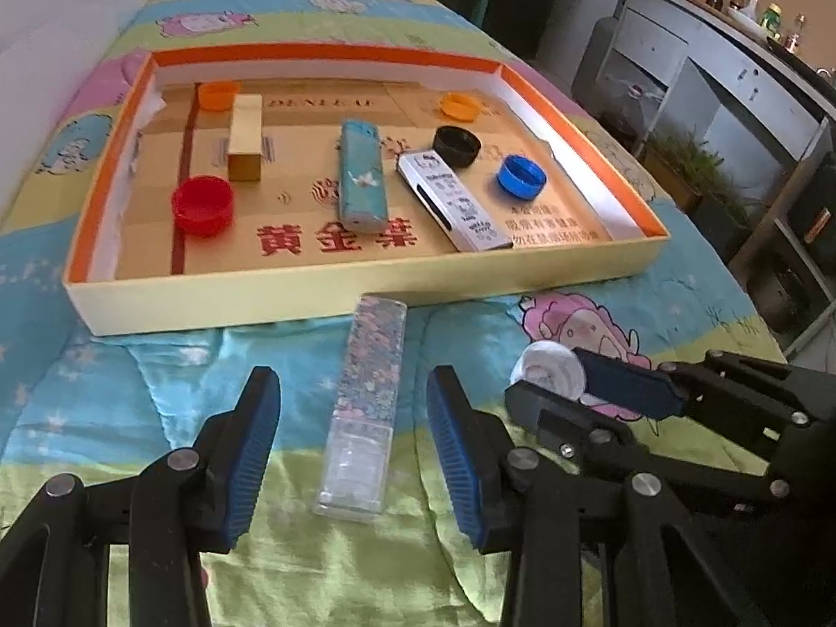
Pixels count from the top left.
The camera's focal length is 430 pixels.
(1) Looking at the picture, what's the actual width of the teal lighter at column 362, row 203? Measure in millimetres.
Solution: about 23 mm
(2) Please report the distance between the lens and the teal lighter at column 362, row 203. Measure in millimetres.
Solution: about 203 mm
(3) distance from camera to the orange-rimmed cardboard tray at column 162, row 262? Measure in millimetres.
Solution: about 178 mm
